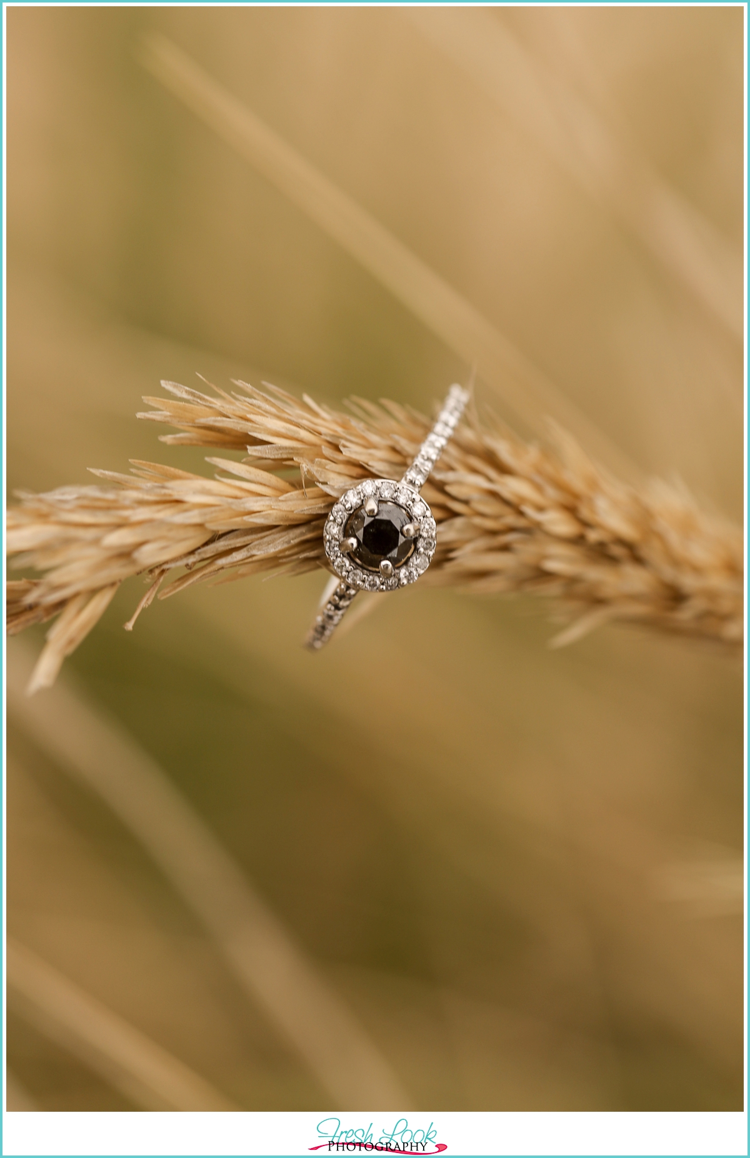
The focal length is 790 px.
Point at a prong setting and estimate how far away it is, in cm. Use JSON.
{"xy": [349, 543], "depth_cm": 5.1}
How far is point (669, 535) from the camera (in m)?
0.061
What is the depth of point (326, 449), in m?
0.050
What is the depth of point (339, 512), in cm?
5.1
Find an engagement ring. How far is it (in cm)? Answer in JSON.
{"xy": [382, 529], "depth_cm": 5.1}
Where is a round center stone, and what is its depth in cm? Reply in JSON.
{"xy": [380, 535], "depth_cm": 5.1}
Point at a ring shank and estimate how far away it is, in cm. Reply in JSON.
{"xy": [411, 480], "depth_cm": 5.2}
